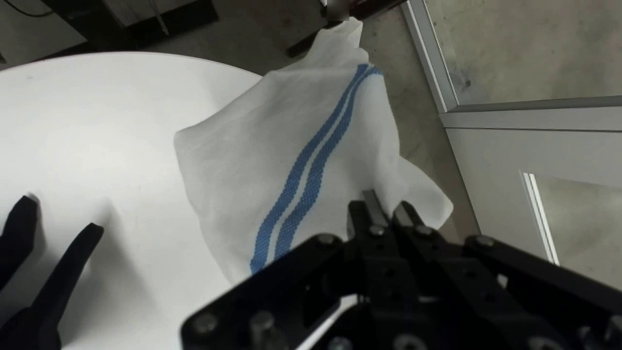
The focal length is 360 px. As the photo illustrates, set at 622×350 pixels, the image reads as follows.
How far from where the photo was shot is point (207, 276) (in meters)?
0.521

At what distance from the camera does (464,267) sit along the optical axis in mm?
102

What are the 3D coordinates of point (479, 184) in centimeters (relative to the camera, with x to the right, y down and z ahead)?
(67.5, 3.2, 144.3)

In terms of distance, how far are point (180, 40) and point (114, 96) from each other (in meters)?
0.771

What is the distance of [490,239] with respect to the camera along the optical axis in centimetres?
12.2

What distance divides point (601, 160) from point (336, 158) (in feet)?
3.583

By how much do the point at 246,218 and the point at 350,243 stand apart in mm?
79

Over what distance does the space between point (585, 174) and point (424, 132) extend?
560 millimetres

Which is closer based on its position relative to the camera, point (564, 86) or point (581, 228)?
point (581, 228)

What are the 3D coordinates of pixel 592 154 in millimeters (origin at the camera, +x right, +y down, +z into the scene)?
(763, -60, 972)

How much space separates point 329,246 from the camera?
0.118 metres

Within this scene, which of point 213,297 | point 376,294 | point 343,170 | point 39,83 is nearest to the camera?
point 376,294

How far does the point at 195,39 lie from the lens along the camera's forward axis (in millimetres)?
1143

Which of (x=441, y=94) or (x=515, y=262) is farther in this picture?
(x=441, y=94)

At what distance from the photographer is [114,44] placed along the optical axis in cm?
92.8

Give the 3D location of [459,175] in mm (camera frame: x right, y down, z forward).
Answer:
(631, -3, 1525)

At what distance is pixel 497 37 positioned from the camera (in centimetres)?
148.3

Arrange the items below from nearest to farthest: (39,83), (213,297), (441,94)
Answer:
1. (39,83)
2. (213,297)
3. (441,94)

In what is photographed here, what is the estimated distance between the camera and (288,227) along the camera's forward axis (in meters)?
0.178

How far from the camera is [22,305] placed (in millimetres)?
454

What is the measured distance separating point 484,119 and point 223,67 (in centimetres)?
105.7

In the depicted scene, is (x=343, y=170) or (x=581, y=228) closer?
(x=343, y=170)

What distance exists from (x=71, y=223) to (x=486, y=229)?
1520mm
